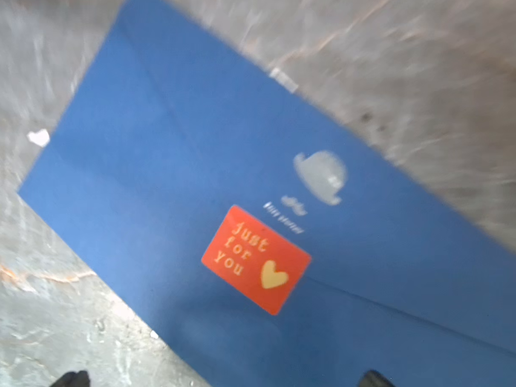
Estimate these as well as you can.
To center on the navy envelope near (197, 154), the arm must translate left.
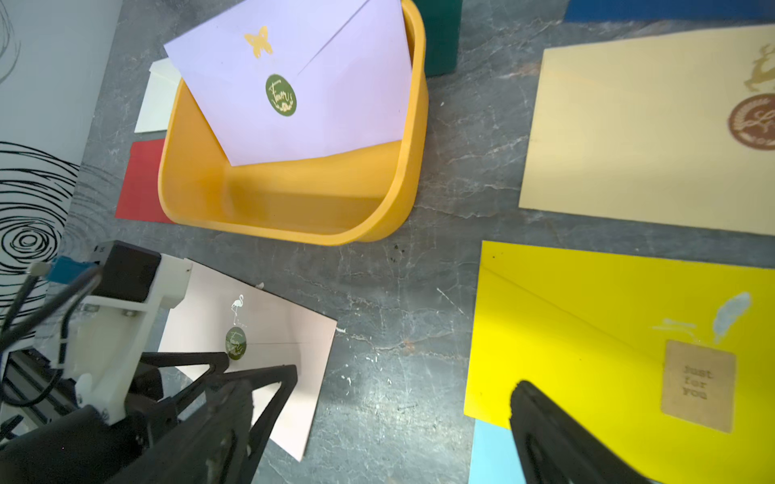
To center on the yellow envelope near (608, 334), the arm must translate right.
